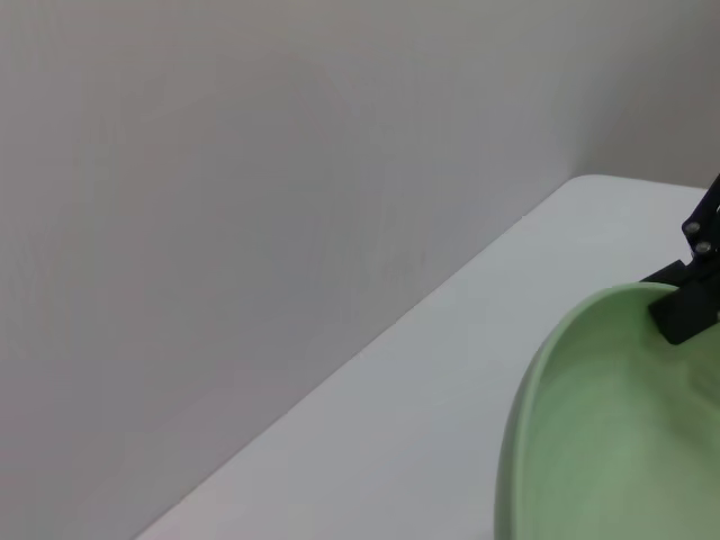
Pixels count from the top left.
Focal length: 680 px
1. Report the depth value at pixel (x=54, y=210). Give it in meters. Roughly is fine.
0.37 meters from the camera.
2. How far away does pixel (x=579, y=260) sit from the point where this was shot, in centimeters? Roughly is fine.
I'd estimate 65 centimeters.
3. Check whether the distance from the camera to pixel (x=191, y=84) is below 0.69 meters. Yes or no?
yes
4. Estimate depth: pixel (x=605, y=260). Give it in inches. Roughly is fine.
25 inches or so.
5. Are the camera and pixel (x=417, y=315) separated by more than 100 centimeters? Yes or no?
no
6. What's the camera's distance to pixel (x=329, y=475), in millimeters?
Roughly 484 millimeters from the viewpoint.
